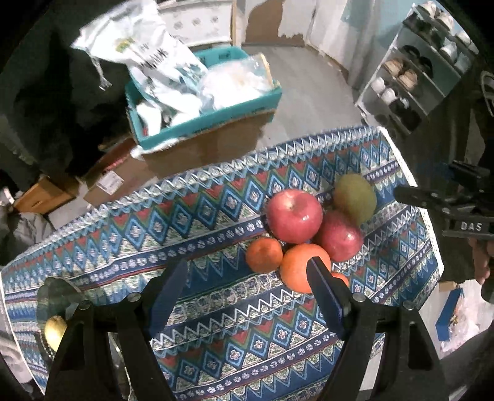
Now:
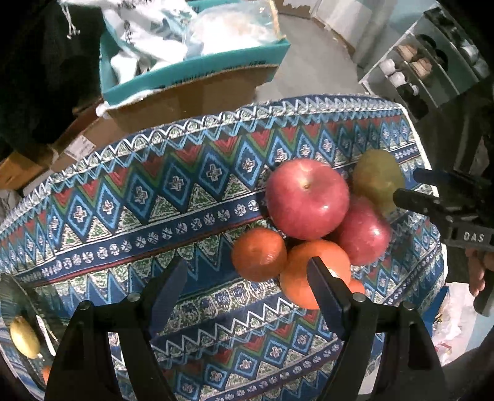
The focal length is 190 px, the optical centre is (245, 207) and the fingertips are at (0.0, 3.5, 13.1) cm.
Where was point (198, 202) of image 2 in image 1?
[221, 223]
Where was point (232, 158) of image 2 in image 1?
[243, 193]
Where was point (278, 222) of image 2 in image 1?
[276, 233]
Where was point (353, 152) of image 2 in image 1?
[335, 177]
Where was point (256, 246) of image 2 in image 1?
[261, 251]
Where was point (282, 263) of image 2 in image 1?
[279, 262]
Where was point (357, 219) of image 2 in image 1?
[331, 226]
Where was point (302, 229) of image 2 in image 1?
[291, 237]
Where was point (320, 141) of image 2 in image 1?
[306, 173]
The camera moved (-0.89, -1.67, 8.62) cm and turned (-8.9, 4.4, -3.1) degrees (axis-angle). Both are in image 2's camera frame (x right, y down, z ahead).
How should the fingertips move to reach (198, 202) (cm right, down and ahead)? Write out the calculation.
Match in image 1: (221, 223)
Lens distortion: too large to triangulate
Depth ≈ 17.4 cm
Right of the camera ≈ -4.5 cm
Down from the camera ≈ -0.5 cm
From the fingertips = (right, down, depth) - fingertips = (-4.5, -0.5, 17.4) - (0.0, 3.5, 13.1) = (-4.5, -4.0, 4.3) cm
Between the fingers? no
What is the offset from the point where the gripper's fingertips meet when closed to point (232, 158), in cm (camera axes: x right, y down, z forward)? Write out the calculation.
Match in image 1: (243, 193)
Lens distortion: small
Corrected for the turn = (243, 193) rotated by (8.9, -4.4, 3.1) degrees = (230, 162)
Shift in y = 162 - 158 = 4 px, too small to triangulate
Depth ≈ 17.6 cm
Right of the camera ≈ -1.2 cm
Down from the camera ≈ -4.7 cm
From the fingertips = (right, down, depth) - fingertips = (-1.2, -4.7, 17.6) - (0.0, 3.5, 13.1) = (-1.2, -8.2, 4.5) cm
Between the fingers? no
